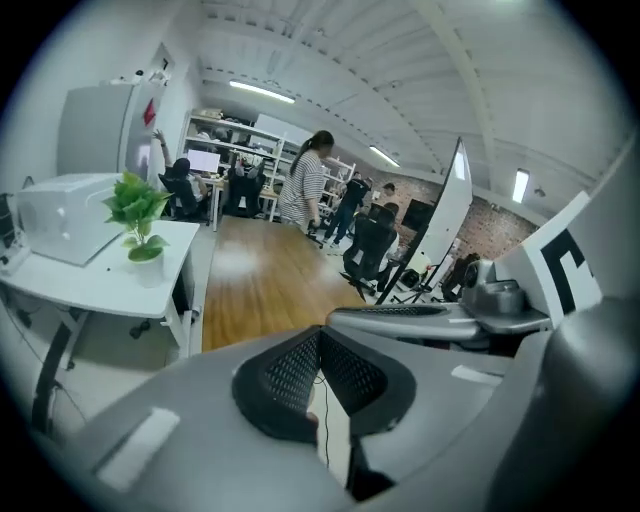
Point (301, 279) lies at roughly 639mm from the camera.
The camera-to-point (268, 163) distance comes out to 3095mm.
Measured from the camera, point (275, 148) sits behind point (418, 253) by 2218mm.
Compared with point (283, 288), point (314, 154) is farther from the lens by 693mm.
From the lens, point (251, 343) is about 76mm away.
